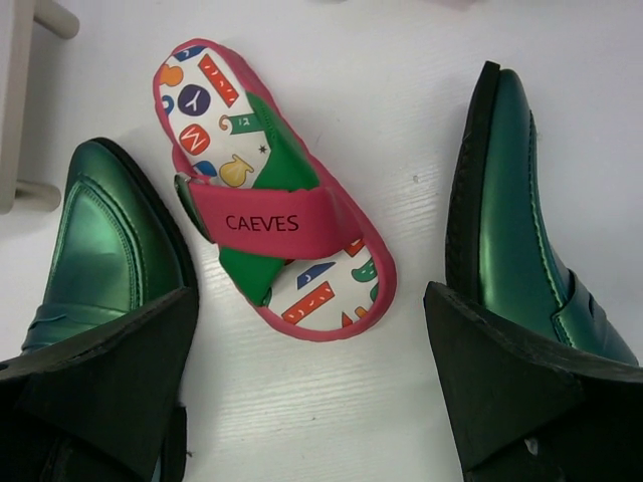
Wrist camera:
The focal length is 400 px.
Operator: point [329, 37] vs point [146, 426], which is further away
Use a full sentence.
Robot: Ranking point [329, 37] and point [146, 426] by depth, the farther comes out as point [329, 37].
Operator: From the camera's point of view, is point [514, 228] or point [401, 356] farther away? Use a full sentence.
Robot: Between point [514, 228] and point [401, 356], the one that lies farther from the camera is point [401, 356].
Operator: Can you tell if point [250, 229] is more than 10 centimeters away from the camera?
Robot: Yep.
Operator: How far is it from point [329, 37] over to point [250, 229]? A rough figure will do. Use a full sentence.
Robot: The straight-line distance between point [329, 37] and point [250, 229] is 18 centimeters.
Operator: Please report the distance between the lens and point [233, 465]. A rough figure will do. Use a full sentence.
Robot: The estimated depth of point [233, 465] from the camera is 32 centimeters.
